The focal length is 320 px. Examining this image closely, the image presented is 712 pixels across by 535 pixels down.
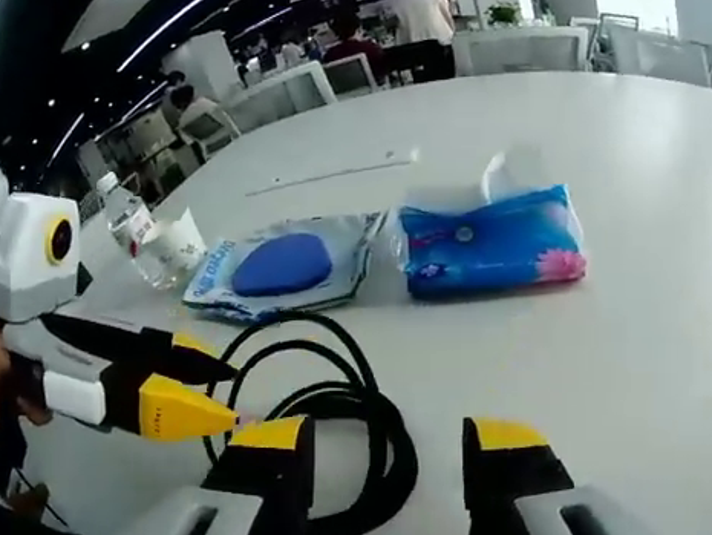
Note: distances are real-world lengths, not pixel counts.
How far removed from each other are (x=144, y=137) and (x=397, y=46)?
468.8cm

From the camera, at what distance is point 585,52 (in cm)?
66.8

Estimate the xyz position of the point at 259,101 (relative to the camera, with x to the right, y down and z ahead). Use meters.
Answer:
(-0.370, -0.619, 1.073)

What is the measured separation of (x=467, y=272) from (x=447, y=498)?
0.151 meters

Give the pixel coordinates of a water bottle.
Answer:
(132, 232)

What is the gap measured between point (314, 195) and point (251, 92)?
86.6 centimetres

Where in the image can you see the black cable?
(331, 423)

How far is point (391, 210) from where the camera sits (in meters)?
0.359

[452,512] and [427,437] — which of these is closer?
[452,512]

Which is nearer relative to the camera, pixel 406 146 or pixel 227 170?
pixel 406 146

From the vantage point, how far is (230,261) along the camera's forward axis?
14.19 inches

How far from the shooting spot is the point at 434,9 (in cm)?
188.0

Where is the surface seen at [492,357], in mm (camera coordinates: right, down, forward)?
(87, 58, 192)

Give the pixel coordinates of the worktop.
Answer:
(691,301)

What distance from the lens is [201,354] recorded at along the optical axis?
0.184 metres

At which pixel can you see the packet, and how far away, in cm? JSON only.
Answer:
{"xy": [277, 267], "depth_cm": 32.0}

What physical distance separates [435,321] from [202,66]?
20.337ft

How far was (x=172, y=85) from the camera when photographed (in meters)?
2.938

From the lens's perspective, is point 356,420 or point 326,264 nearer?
point 356,420

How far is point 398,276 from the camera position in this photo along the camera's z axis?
27.7 cm

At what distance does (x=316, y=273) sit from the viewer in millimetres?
296
